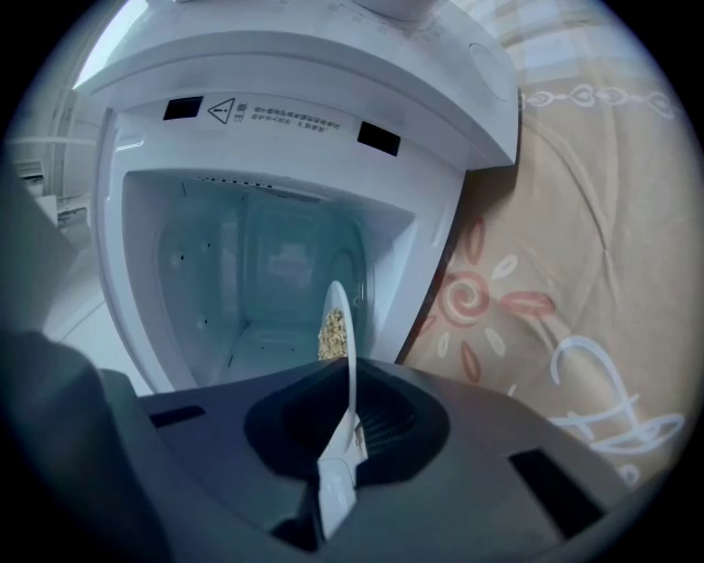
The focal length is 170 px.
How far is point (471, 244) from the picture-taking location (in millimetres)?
99

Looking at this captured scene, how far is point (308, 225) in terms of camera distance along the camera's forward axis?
277 mm

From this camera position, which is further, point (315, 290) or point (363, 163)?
point (315, 290)

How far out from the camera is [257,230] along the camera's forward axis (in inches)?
10.38

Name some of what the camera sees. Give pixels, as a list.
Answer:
- patterned cloth (550, 309)
- plate (344, 331)

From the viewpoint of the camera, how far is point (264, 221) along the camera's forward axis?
25.9 cm

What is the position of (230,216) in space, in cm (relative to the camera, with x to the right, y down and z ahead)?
(-18.2, -9.8, 20.9)

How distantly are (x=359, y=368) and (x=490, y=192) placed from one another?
5.64 inches

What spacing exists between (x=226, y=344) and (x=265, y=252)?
190mm

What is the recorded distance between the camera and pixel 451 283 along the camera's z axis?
0.112m

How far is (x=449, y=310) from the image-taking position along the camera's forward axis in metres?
0.112

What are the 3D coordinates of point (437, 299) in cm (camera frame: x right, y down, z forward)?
(7.0, 1.6, 12.4)

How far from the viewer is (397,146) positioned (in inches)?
2.82

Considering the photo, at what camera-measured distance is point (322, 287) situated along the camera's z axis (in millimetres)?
339

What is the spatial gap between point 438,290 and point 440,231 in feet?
0.168

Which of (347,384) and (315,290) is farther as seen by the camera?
(315,290)

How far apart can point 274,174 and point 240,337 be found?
352 mm

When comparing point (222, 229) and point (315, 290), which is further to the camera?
point (315, 290)
